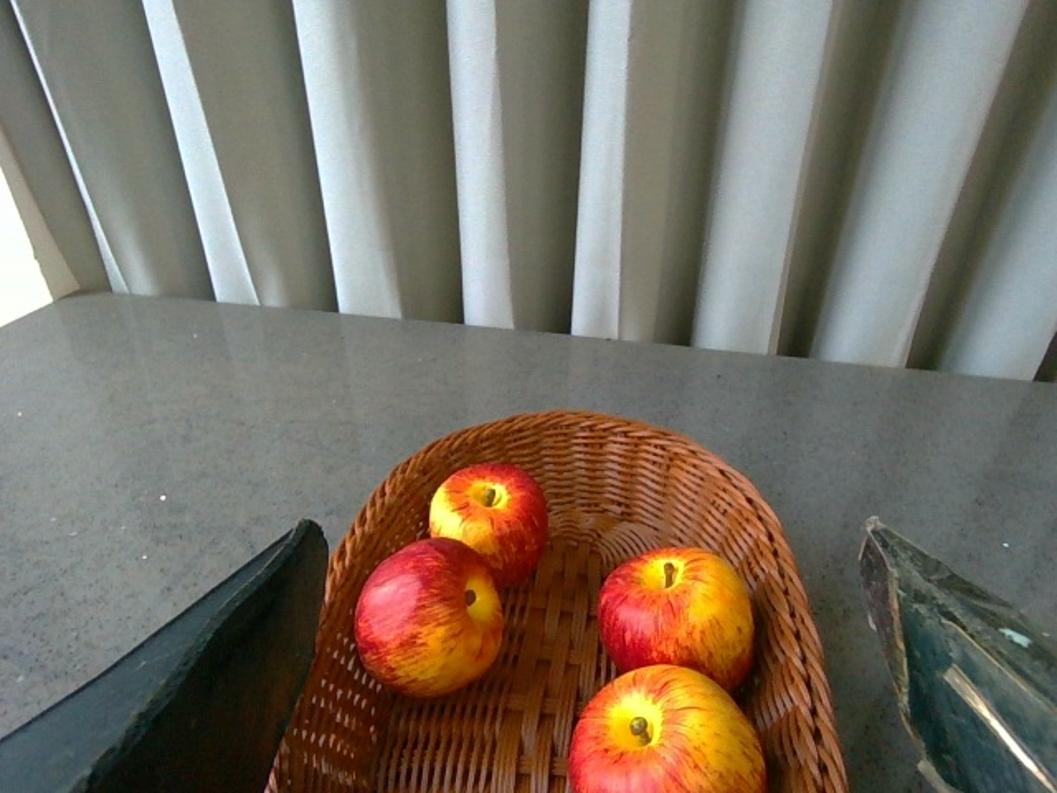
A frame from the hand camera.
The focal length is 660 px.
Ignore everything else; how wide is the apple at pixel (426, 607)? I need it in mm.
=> 70 millimeters
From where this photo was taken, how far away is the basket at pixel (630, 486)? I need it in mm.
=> 444 millimeters
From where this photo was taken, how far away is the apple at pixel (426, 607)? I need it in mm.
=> 293 millimeters
